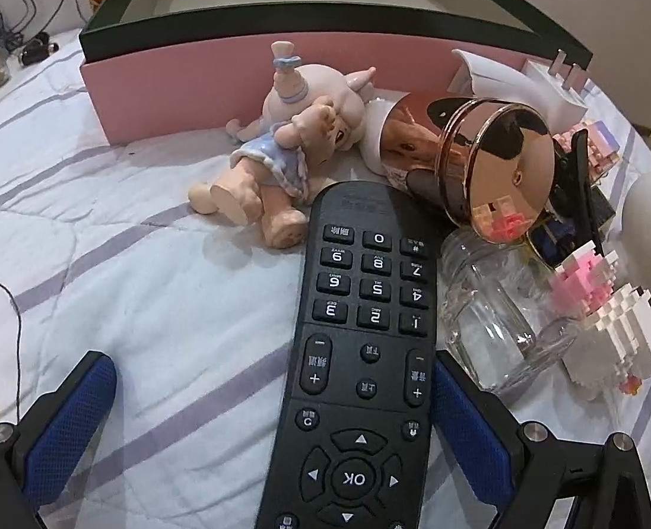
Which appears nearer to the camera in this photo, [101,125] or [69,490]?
[69,490]

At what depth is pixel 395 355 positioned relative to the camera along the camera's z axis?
0.102 meters

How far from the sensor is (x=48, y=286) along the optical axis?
0.103 m

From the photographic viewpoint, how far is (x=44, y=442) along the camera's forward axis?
5.6 centimetres

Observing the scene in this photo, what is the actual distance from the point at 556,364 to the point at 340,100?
0.127m

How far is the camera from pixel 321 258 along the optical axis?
0.112 metres

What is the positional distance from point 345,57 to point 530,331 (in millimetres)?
130

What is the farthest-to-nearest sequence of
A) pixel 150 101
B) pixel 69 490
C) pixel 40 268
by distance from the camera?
pixel 150 101 → pixel 40 268 → pixel 69 490

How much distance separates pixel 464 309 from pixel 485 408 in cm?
4.4

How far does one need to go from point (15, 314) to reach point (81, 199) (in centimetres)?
5.6

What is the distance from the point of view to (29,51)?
620 millimetres

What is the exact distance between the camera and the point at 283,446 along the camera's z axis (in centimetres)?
8.4

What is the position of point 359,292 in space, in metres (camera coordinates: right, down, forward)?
(0.010, 0.008, 0.109)

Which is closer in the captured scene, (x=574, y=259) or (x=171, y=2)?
(x=574, y=259)

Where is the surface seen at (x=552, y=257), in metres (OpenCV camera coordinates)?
(0.089, -0.002, 0.122)

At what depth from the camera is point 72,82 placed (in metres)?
0.168

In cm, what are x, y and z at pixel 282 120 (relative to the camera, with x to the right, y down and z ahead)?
(-1.4, -5.1, 12.3)

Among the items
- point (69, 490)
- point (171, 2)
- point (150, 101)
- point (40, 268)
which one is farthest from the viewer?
point (171, 2)

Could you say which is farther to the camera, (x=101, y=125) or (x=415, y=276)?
(x=101, y=125)

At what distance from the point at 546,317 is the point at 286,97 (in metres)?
0.119

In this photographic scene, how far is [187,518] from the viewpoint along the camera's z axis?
0.252 feet

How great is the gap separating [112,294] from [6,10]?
1269mm

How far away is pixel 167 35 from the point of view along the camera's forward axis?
11.2 centimetres
